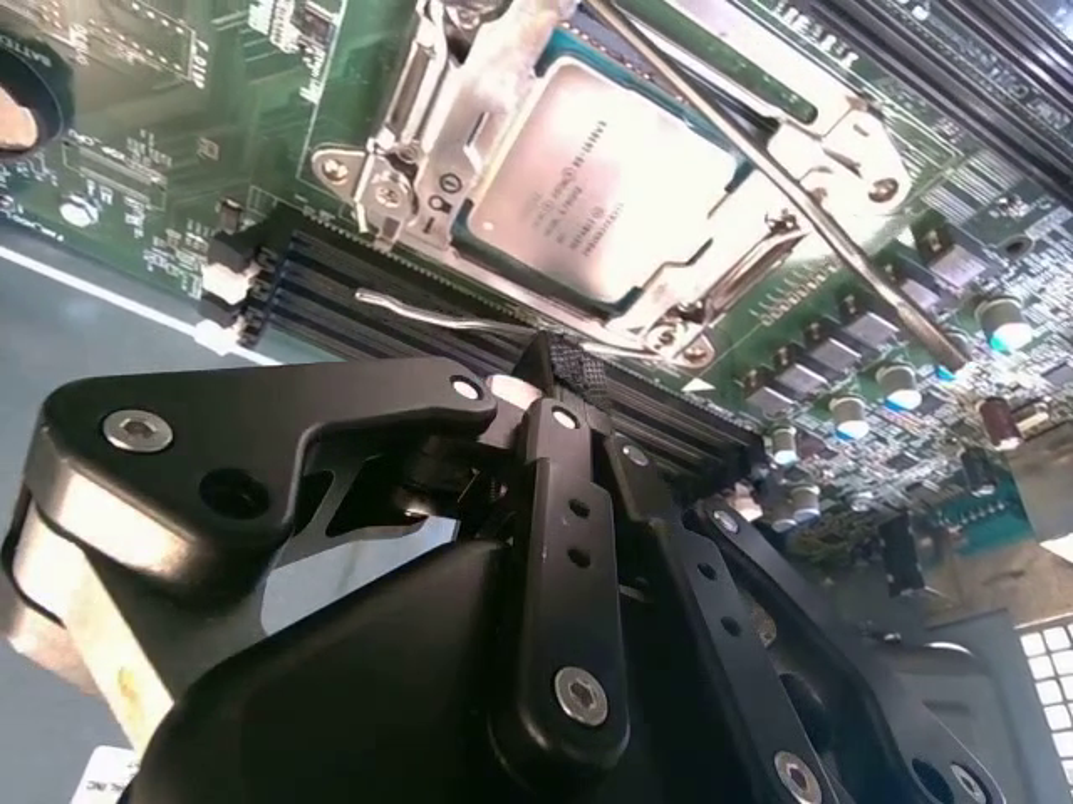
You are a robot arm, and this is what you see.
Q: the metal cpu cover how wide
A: roughly 1.7 in
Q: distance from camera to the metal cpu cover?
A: roughly 4.9 in
